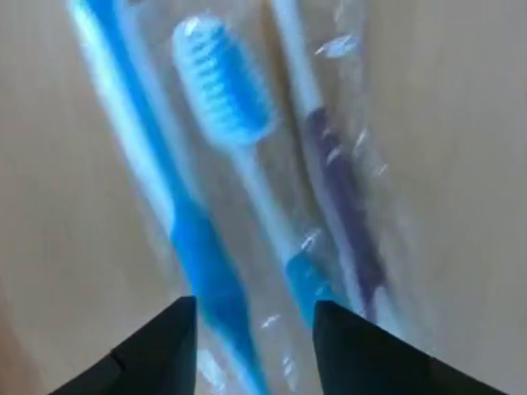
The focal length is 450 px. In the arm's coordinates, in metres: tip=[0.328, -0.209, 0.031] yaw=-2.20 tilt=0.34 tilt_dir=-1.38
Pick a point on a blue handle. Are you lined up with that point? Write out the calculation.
Blue handle: pixel (212, 260)
Spot straight below the gripper: (242, 315)
Offset right in the picture ~ -0.008 m
Offset up in the picture ~ 0.016 m
Picture right, in the arm's axes = (cos(yaw), sin(yaw)) = (cos(-2.20), sin(-2.20)) = (-0.589, -0.808)
Picture up, in the arm's axes = (-sin(yaw), cos(yaw)) = (0.808, -0.589)
Move = offset right * picture right + offset up * picture up = -0.008 * (-0.589, -0.808) + 0.016 * (0.808, -0.589) = (0.018, -0.003) m
Target = tip + move = (0.328, -0.209) + (0.018, -0.003) = (0.346, -0.212) m
Distance to move = sqrt(0.018**2 + (-0.003)**2) = 0.018 m
Lined up (within 0.02 m)? 0.018 < 0.02, so yes
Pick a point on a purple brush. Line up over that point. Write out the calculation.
Purple brush: pixel (337, 163)
Spot straight below the gripper: (242, 315)
Offset right in the picture ~ 0.025 m
Offset up in the picture ~ 0.042 m
Picture right, in the arm's axes = (cos(yaw), sin(yaw)) = (cos(-2.20), sin(-2.20)) = (-0.589, -0.808)
Picture up, in the arm's axes = (-sin(yaw), cos(yaw)) = (0.808, -0.589)
Move = offset right * picture right + offset up * picture up = 0.025 * (-0.589, -0.808) + 0.042 * (0.808, -0.589) = (0.019, -0.045) m
Target = tip + move = (0.328, -0.209) + (0.019, -0.045) = (0.347, -0.254) m
Distance to move = sqrt(0.019**2 + (-0.045)**2) = 0.049 m
Lined up before moving (within 0.02 m)? 0.049 >= 0.02, so no
